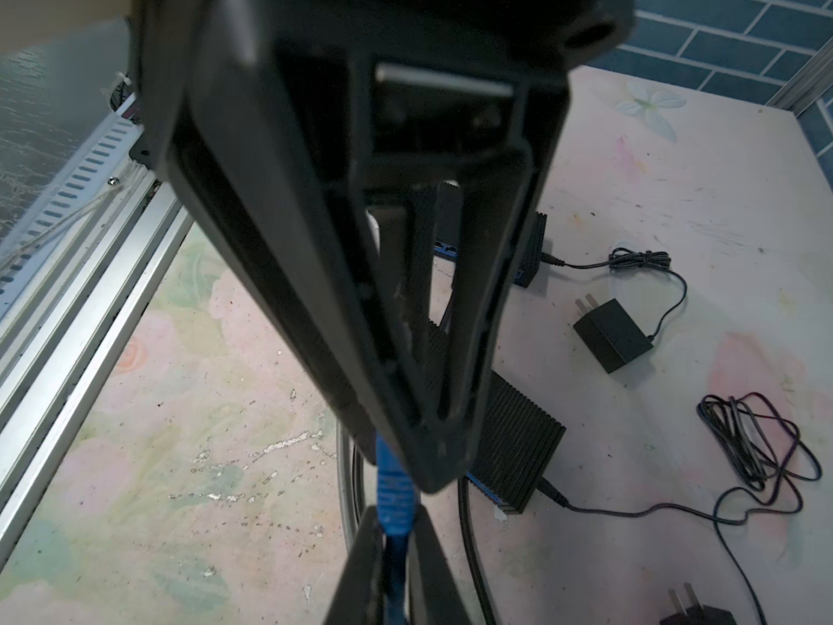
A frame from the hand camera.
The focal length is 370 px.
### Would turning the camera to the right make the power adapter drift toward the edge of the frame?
no

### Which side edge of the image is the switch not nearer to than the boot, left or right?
left

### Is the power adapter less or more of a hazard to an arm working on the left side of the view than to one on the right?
less

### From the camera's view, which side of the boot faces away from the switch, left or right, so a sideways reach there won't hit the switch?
left

